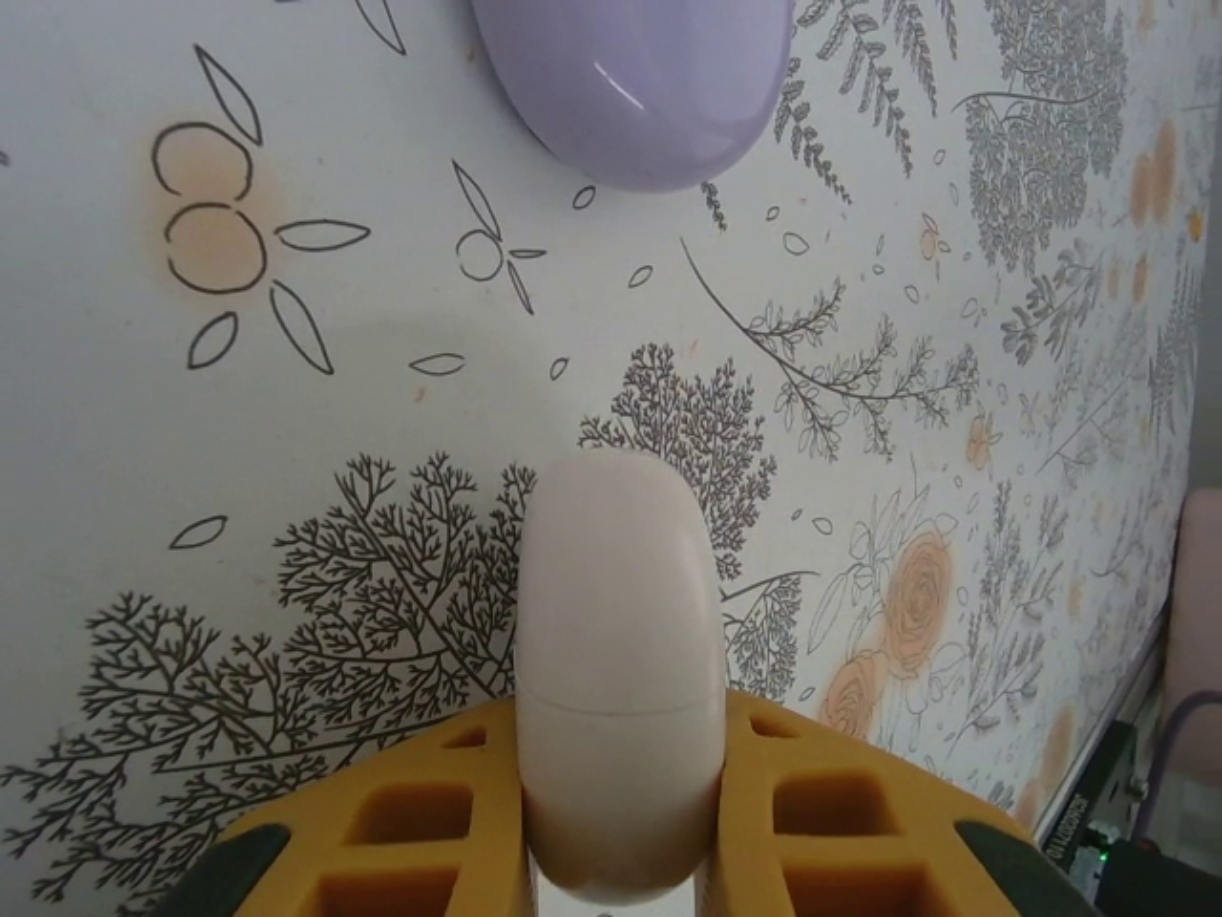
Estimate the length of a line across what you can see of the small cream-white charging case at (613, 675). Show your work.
Real size: about 2.0 cm
Edges: (516, 675), (726, 675)
Apparent size = 726 - 516 = 210 px
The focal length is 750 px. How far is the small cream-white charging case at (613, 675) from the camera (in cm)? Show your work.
Distance = focal length * real size / apparent size = 750 * 2.0 / 210 = 7.1 cm
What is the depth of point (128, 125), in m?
0.069
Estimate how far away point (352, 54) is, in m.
0.082
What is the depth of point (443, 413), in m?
0.095
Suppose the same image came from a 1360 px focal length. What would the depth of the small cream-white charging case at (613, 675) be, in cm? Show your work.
Distance = focal length * real size / apparent size = 1360 * 2.0 / 210 = 13.0 cm
